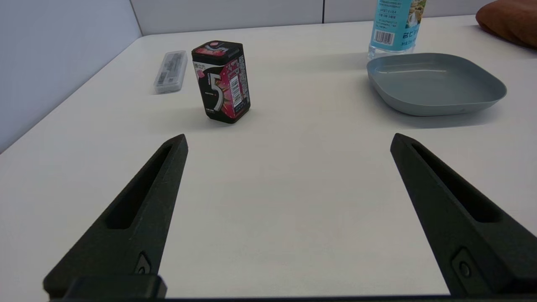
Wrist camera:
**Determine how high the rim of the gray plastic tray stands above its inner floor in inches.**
0.8

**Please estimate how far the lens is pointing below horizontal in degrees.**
40

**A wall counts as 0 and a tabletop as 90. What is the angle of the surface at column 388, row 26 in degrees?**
0

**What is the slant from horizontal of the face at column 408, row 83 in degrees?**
2

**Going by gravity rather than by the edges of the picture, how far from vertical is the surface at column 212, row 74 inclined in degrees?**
1

